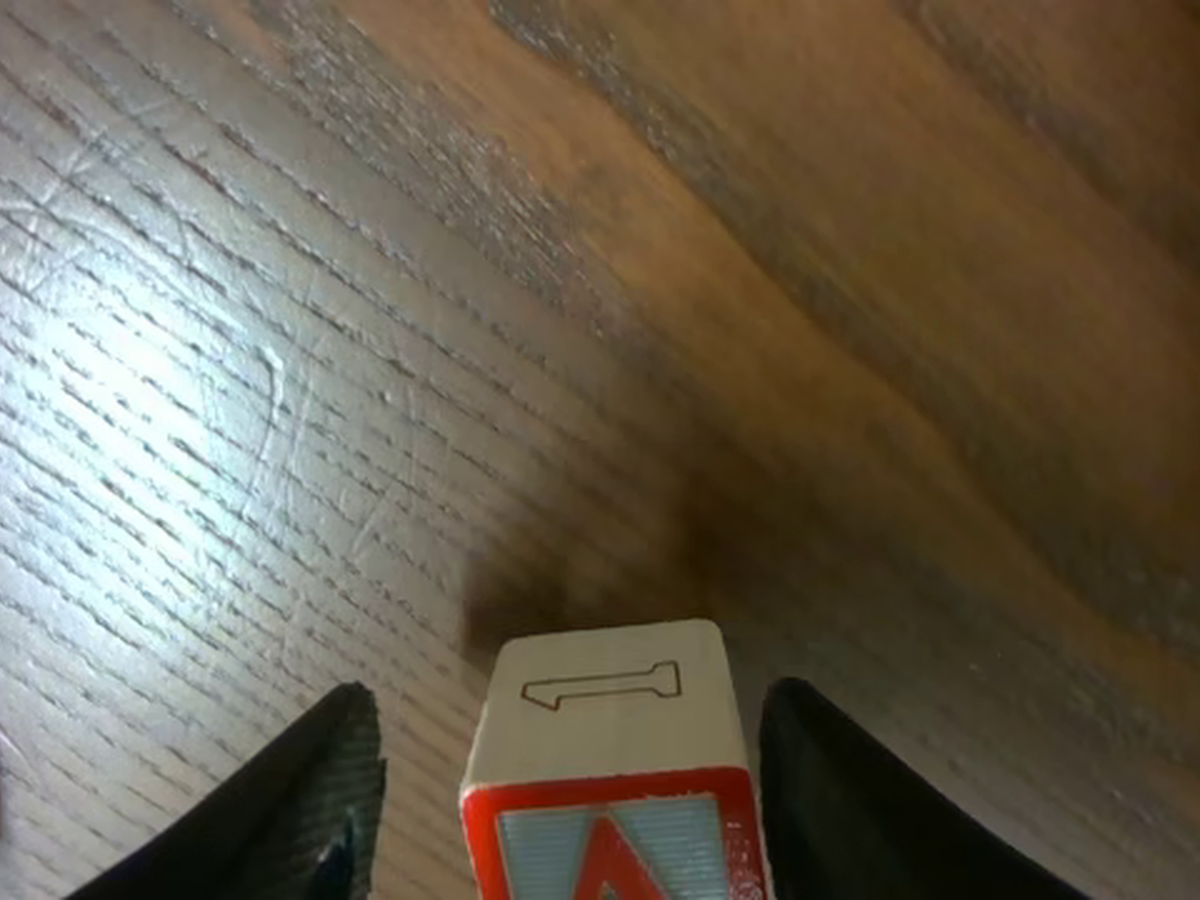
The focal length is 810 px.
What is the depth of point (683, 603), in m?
0.108
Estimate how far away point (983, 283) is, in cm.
9.5
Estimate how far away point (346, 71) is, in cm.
9.3
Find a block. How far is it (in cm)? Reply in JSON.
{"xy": [608, 798], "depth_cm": 8.1}
